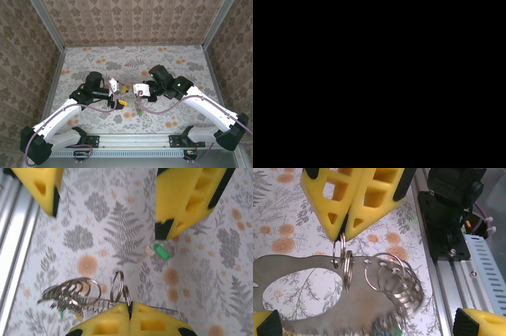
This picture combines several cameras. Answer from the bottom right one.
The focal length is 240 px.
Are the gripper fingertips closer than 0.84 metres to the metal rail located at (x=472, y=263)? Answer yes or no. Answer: yes
